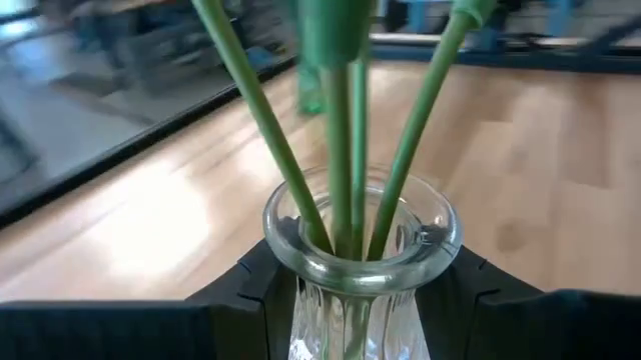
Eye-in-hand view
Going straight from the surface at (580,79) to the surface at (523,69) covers 8cm.
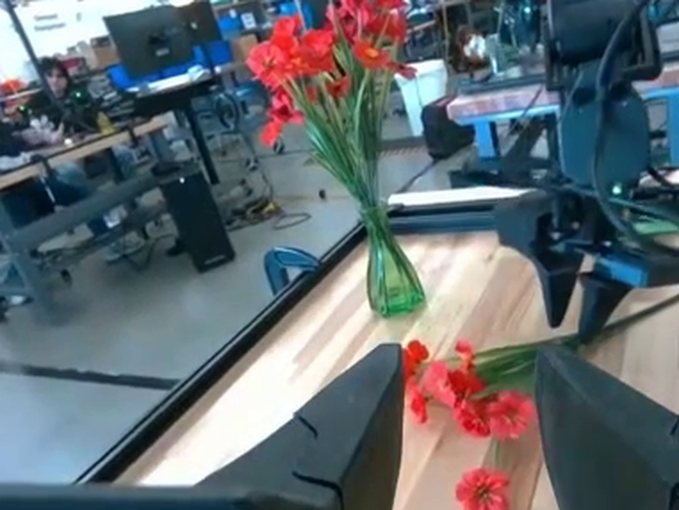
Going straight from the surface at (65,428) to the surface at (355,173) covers 234cm.
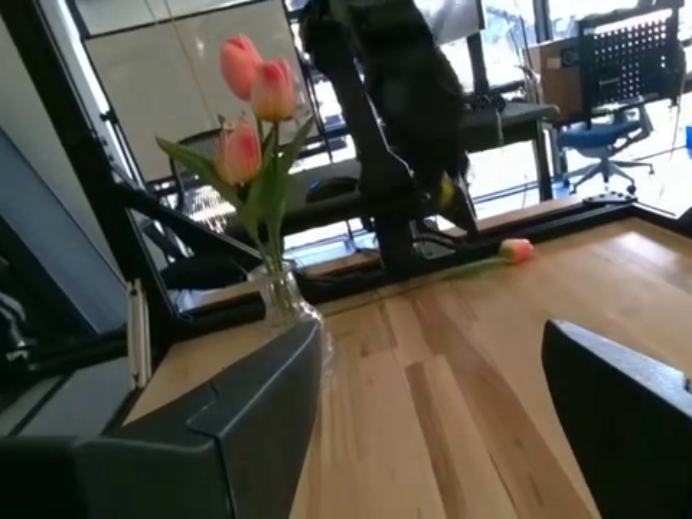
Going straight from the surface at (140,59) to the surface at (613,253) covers 314cm.
